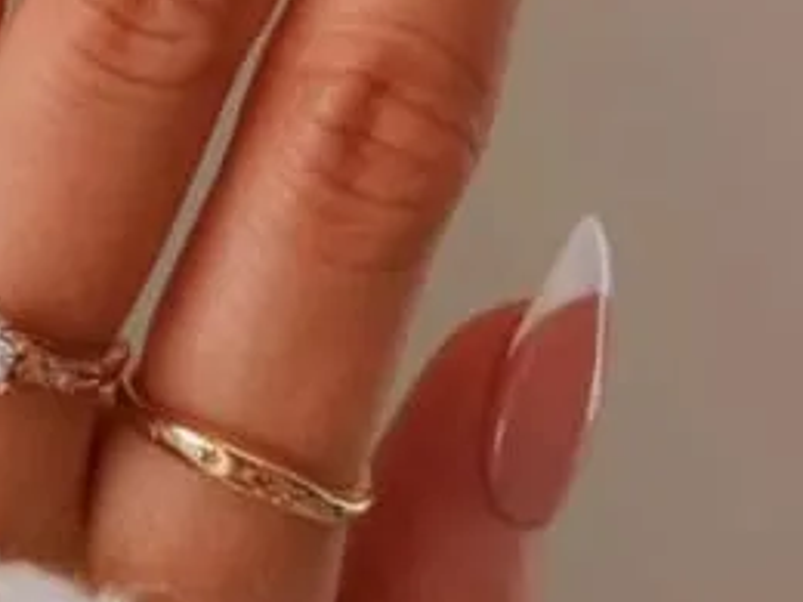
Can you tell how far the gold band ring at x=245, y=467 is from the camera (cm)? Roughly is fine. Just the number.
31
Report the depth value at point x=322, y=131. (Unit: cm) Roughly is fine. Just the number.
31
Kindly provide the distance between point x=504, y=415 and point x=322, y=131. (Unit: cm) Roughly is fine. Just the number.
3
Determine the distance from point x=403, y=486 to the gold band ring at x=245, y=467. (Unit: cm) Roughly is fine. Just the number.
3
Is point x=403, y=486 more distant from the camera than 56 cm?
no
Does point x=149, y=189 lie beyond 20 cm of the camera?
yes
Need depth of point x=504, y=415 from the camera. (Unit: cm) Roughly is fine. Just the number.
33
